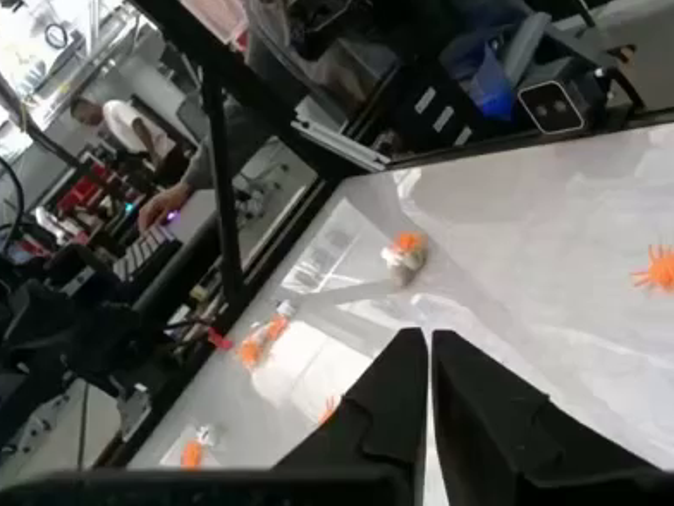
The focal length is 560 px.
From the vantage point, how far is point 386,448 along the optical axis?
0.203 feet

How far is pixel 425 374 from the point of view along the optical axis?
0.274 ft

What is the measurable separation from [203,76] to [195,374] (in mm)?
373

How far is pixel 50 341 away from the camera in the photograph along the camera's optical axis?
1.704 ft

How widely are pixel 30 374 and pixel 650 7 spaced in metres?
2.491

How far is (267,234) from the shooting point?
0.818 meters

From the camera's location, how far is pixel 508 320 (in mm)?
329

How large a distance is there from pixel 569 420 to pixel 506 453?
1.2cm

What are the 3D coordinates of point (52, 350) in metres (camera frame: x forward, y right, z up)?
(0.571, -0.281, -0.097)

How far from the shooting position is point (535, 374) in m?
0.286

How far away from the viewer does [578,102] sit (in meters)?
0.371

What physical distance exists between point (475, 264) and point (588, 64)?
15.9cm

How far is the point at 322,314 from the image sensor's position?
542 millimetres

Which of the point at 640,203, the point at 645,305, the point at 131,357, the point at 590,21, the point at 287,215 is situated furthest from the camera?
the point at 590,21

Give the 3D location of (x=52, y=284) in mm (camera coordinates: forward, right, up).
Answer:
(540, -265, -30)

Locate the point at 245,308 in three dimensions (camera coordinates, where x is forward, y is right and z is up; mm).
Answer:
(736, -118, -73)

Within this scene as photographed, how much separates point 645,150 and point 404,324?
0.201 metres

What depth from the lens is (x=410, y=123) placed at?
0.806 meters

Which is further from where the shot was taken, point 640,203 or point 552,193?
point 552,193

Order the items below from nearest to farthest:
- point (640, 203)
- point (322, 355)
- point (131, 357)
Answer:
point (640, 203) < point (322, 355) < point (131, 357)

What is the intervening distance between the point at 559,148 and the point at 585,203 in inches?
3.15

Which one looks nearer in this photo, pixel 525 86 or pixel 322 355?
pixel 525 86

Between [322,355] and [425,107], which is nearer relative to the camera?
[322,355]
